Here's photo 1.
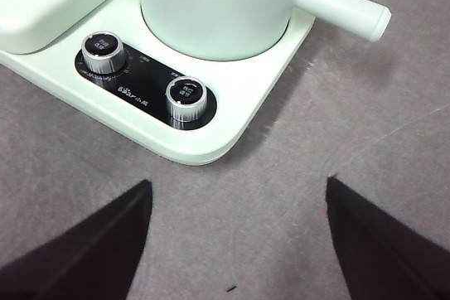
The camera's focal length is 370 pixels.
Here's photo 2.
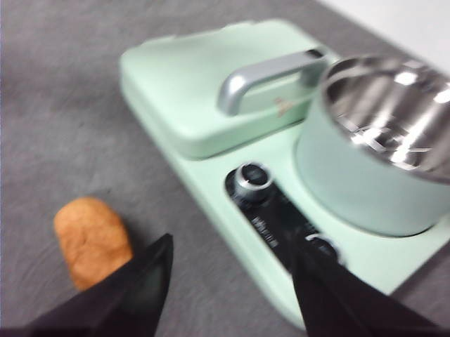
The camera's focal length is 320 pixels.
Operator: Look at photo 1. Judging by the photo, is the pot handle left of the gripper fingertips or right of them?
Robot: right
